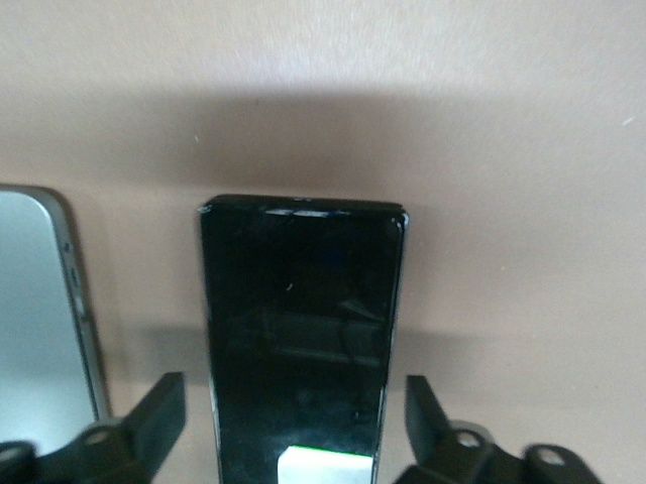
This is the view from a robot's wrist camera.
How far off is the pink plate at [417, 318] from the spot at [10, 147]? not in the image
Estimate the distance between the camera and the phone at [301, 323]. approx. 5.5 in
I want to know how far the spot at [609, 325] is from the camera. approx. 6.0 in
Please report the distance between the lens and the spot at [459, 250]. approx. 5.7 in
